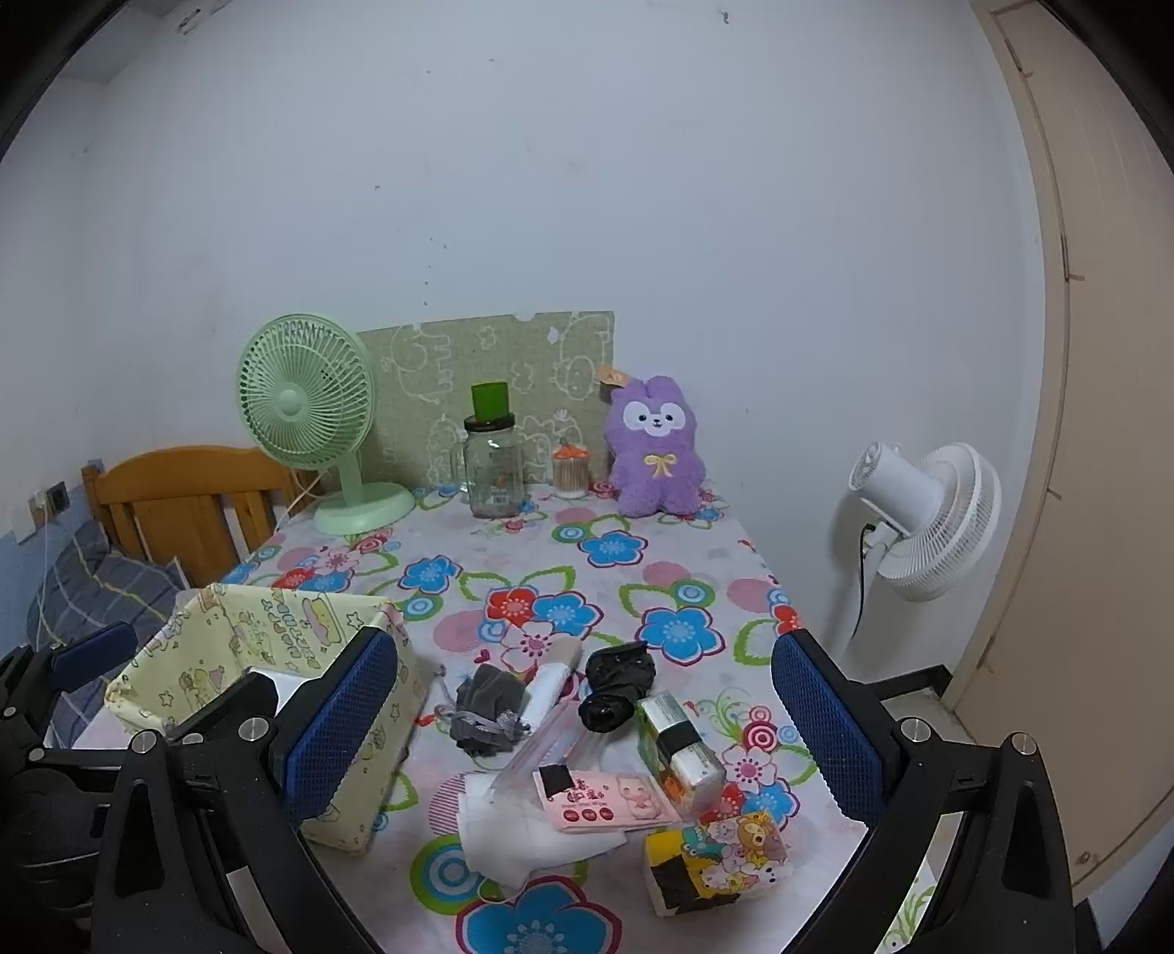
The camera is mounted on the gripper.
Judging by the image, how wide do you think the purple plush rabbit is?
0.117 m.
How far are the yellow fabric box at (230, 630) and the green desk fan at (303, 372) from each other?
0.325 m.
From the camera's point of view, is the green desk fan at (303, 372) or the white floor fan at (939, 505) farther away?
The white floor fan.
